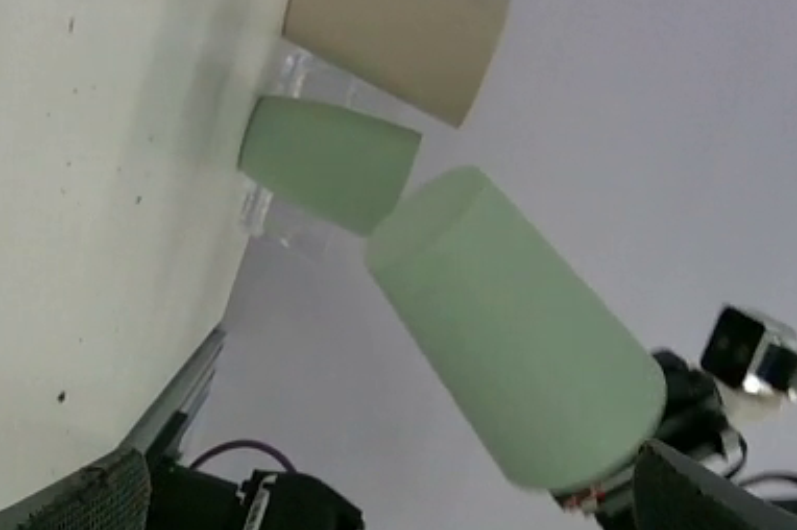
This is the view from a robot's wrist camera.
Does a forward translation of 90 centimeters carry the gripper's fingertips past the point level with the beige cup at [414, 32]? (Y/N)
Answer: Y
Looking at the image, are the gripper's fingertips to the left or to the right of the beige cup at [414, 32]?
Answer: Left
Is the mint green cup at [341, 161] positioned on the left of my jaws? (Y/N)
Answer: Y
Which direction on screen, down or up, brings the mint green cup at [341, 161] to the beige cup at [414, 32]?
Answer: Up
